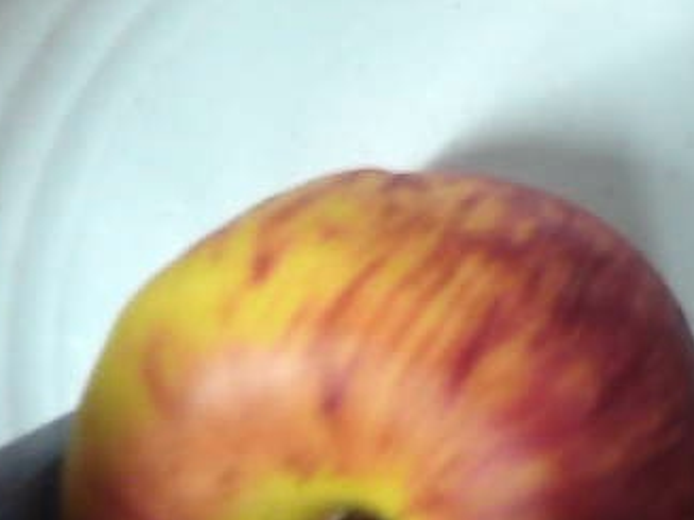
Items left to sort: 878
Is the camera more than 5.2 cm away from point <366, 491>? Reply YES or NO.

YES

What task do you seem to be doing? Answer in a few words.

Picking or placing an apple

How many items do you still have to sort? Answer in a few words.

878 items

Depth of the apple near <404, 451> from the viewer (cm)?

approximately 7.9 cm

depth of point <603, 366>
I need it in cm.

approximately 8.1 cm

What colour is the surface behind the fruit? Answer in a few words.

Pale bluish white

Nearer to camera: point <283, 417>, or point <296, 60>?

point <283, 417>

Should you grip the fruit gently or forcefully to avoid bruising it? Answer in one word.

Gently

